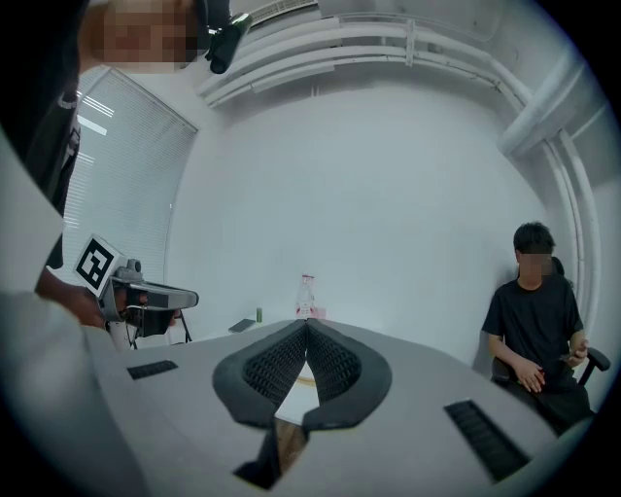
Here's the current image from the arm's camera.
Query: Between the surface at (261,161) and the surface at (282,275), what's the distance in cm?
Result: 90.7
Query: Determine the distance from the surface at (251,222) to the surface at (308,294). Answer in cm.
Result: 63.6
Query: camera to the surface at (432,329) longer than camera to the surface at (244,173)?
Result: no
